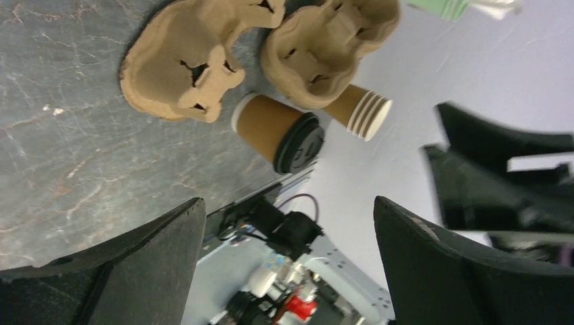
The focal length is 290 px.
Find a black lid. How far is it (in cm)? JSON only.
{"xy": [302, 142], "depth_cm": 34.5}
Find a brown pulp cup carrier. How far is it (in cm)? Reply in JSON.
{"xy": [180, 70], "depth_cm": 23.0}
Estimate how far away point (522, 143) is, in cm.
26.7
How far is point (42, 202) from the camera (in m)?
0.231
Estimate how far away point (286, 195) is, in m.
0.796
